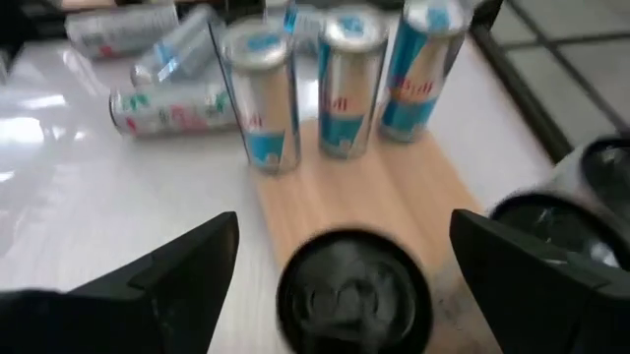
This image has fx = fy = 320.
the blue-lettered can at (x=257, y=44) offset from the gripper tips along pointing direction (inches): 6
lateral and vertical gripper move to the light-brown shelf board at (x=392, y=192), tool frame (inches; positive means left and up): (-3, -3)
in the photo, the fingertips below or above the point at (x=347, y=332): above
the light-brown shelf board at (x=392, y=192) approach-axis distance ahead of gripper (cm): 19
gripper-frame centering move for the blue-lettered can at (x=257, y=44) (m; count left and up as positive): (0.05, 0.06)
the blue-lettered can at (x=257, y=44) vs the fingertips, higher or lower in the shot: higher
